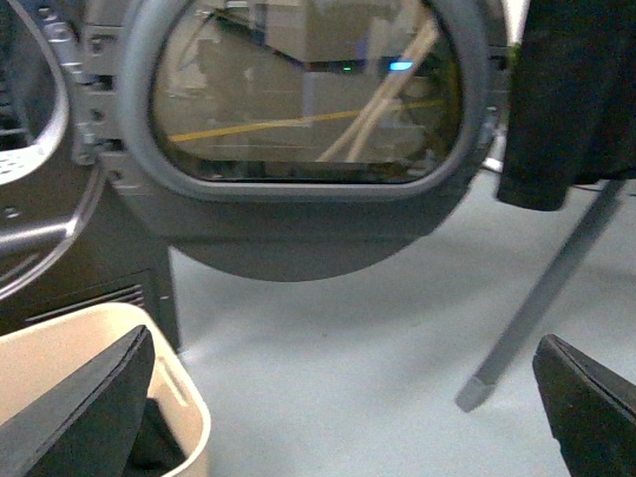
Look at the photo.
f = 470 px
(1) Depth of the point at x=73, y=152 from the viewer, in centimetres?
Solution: 54.9 centimetres.
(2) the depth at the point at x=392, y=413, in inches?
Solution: 29.8 inches.
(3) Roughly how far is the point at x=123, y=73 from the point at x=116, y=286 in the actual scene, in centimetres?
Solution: 31.2 centimetres.
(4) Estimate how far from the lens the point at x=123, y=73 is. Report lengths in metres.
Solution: 0.454 metres.
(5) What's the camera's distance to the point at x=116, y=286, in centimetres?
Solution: 64.6 centimetres.
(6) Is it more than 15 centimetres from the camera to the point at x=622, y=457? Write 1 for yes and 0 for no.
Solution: 0
